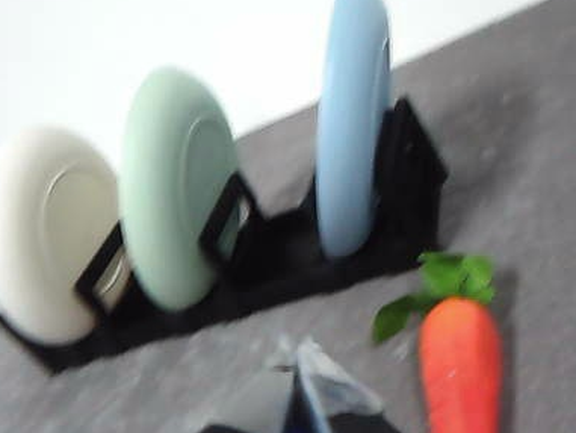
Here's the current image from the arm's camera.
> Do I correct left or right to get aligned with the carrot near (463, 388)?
The answer is right.
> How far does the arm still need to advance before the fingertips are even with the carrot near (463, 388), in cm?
17.4 cm ahead.
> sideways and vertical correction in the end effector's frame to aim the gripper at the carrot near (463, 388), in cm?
It's 8.3 cm right and 12.5 cm down.
